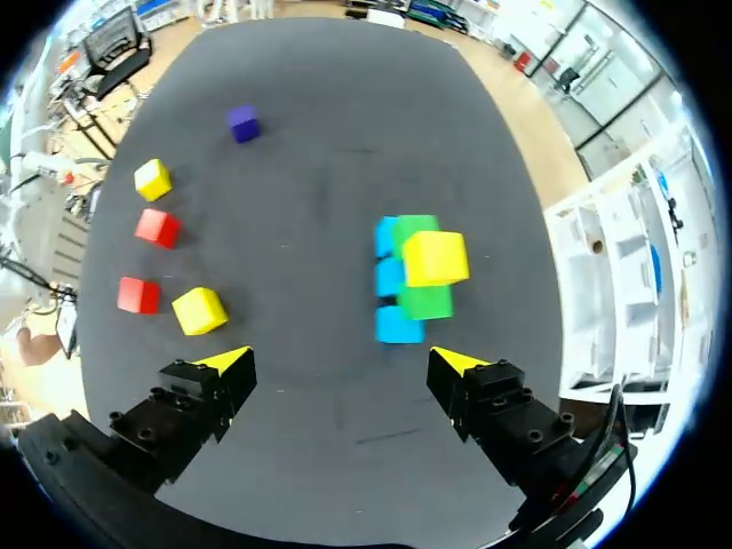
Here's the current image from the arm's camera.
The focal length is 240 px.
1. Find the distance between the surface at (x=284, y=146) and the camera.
approximately 24.0 cm
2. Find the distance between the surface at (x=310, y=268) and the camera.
approximately 21.5 cm
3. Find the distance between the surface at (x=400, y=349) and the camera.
approximately 21.0 cm
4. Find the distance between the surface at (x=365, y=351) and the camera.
approximately 20.5 cm
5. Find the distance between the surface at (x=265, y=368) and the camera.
approximately 18.8 cm
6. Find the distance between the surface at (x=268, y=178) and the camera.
approximately 22.8 cm
